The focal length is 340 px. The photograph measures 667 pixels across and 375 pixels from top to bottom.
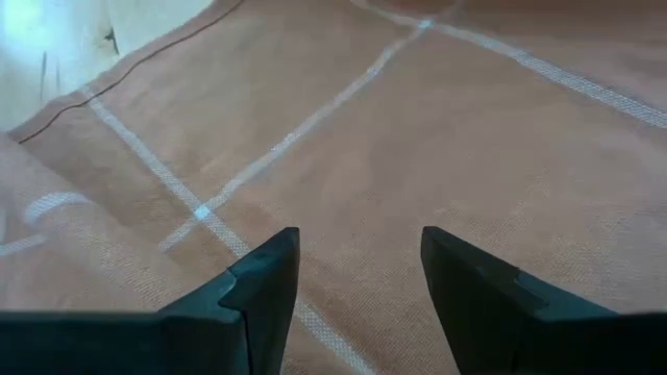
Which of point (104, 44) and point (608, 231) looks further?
point (104, 44)

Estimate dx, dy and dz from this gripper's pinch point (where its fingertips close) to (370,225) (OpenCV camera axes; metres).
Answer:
(0.006, -0.002, 0.043)

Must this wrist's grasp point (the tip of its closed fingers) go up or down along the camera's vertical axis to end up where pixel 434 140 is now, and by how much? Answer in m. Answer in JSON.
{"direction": "up", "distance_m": 0.043}

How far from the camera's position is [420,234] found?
0.483 ft

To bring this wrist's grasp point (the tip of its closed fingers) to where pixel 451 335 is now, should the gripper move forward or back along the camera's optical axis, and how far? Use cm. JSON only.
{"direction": "back", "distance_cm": 2.2}

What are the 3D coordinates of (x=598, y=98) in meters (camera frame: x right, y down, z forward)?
(0.137, -0.046, 0.173)

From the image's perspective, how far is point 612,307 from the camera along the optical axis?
4.90 inches

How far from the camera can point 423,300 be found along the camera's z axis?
13.4cm

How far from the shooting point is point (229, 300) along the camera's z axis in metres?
0.060

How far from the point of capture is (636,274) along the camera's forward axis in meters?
0.129

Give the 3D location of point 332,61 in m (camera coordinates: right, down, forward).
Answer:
(-0.001, -0.079, 0.211)

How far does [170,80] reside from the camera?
220 millimetres

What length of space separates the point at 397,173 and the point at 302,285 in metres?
0.069

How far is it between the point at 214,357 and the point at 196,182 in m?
0.145

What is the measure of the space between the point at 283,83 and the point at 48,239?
146 millimetres

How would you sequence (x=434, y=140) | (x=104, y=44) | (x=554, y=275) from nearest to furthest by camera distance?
(x=554, y=275) < (x=434, y=140) < (x=104, y=44)

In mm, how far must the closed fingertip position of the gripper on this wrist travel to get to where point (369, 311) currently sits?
40

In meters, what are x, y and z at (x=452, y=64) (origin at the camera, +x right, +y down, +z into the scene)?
(0.070, -0.073, 0.197)

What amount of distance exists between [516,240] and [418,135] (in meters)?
0.068

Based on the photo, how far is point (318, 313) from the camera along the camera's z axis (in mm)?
136

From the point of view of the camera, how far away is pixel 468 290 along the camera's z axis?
7.8 cm

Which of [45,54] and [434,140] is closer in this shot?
[434,140]

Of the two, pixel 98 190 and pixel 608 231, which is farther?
pixel 98 190

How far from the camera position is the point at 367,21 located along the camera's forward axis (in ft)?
0.745

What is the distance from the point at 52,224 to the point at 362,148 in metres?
0.157

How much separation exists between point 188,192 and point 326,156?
74mm

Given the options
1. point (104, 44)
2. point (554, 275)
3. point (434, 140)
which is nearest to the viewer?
point (554, 275)
